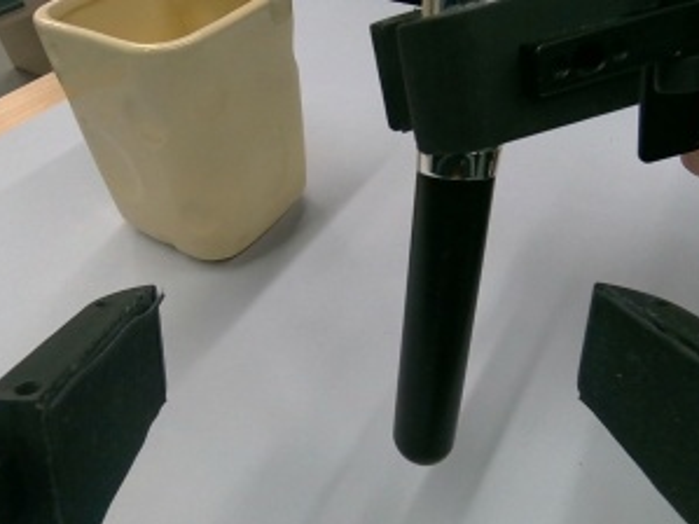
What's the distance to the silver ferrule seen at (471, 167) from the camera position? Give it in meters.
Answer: I'd say 0.096 m.
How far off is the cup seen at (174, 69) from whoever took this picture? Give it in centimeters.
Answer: Close to 17.1 cm.
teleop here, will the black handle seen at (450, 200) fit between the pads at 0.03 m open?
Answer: yes
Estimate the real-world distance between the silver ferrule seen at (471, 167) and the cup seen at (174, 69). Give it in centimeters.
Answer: Around 11.9 cm.
